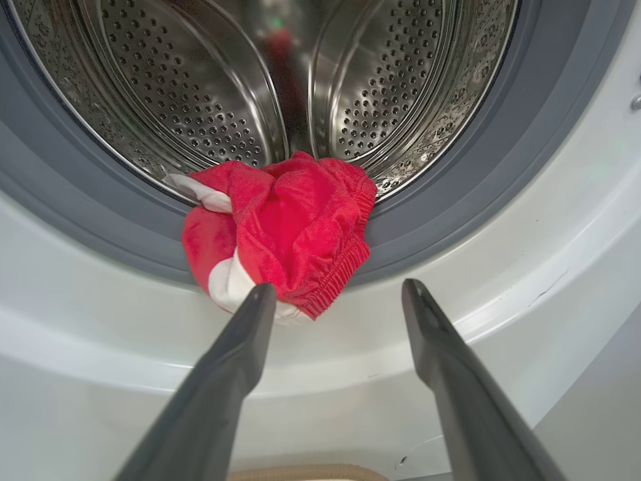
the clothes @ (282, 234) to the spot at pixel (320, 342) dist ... 89mm.
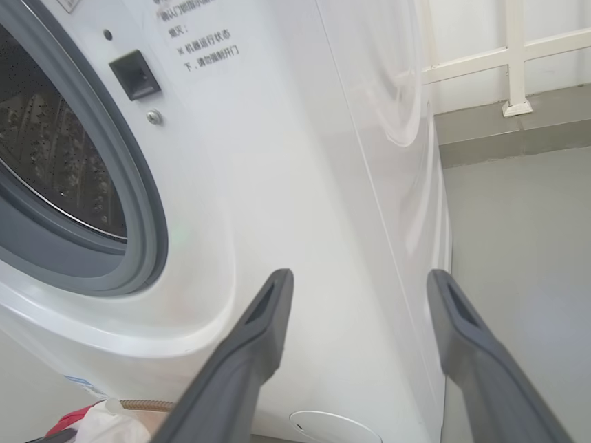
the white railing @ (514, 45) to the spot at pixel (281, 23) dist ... 760mm.
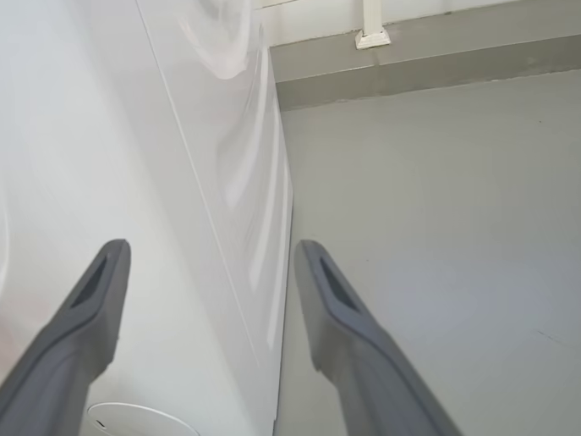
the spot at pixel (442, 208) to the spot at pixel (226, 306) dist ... 410mm.
